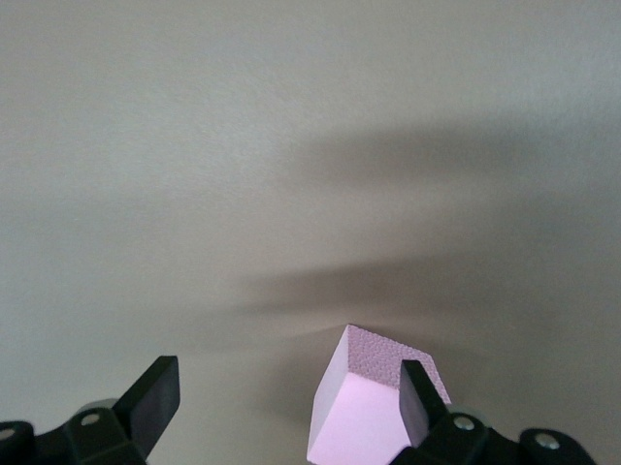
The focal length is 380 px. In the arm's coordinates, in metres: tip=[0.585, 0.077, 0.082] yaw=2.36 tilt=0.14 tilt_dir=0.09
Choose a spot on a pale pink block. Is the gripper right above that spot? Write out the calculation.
Pale pink block: pixel (356, 423)
Spot straight below the gripper: (309, 304)
Offset right in the image ≈ 0.030 m
Offset up in the image ≈ -0.045 m
Image right, in the arm's axes = (cos(yaw), sin(yaw)) = (cos(2.36), sin(2.36)) = (-0.710, 0.704)
Image up, in the arm's axes = (-sin(yaw), cos(yaw)) = (-0.704, -0.710)
Move = offset right · image right + offset up · image up = 0.030 · (-0.710, 0.704) + (-0.045) · (-0.704, -0.710) = (0.010, 0.053) m
Goal = tip + move = (0.585, 0.077) + (0.010, 0.053) = (0.595, 0.130) m
Distance to move = √(0.010² + 0.053²) = 0.054 m
Lined up (within 0.02 m)? 0.054 ≥ 0.02, so no
